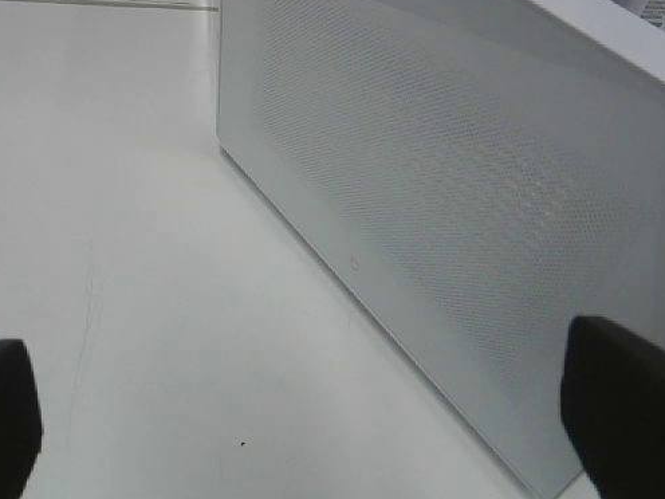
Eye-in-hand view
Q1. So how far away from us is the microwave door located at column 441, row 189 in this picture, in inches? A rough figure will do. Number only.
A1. 12

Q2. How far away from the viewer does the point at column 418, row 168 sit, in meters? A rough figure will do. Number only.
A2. 0.32

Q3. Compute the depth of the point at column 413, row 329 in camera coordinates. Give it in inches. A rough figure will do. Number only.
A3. 16

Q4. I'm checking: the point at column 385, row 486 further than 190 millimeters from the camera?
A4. yes

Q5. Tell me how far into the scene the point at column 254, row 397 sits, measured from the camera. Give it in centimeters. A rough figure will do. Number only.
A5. 40

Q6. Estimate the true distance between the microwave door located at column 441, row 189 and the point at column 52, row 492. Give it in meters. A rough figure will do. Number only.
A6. 0.26

